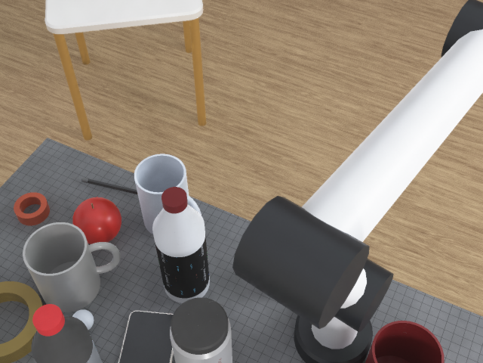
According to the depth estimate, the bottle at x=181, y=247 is 77.6 centimeters from the camera.
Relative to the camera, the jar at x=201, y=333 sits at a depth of 69.4 centimeters.
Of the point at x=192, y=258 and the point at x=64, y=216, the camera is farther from the point at x=64, y=216.
